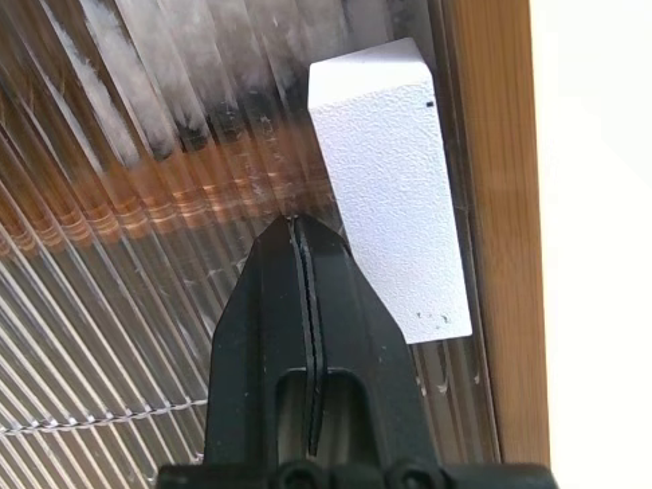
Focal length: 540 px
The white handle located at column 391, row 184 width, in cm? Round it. 2
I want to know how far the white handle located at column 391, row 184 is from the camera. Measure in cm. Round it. 9
